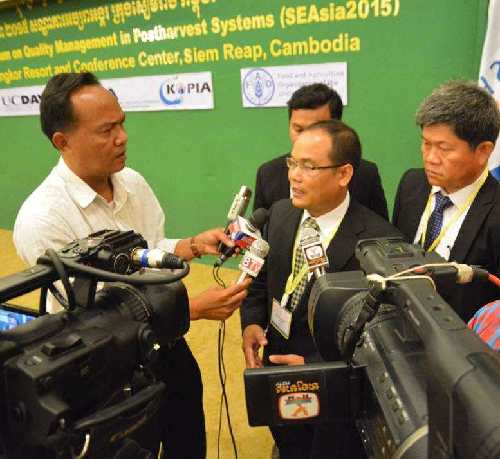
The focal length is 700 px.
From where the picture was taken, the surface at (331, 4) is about 3.2 m away.
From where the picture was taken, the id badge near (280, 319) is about 2.1 m away.
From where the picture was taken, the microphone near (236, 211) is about 2.1 m away.
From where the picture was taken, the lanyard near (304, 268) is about 2.0 m away.
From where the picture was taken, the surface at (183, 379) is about 2.2 m away.
